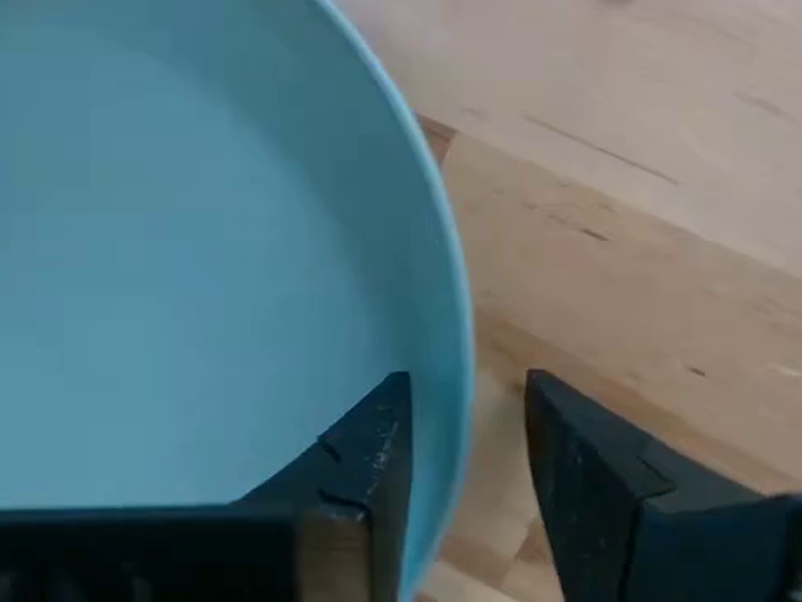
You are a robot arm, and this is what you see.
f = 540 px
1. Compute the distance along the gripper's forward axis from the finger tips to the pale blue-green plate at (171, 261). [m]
0.022
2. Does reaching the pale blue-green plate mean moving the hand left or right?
left
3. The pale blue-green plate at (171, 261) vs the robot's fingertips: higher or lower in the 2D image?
higher
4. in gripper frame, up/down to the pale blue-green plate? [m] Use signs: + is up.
0.021
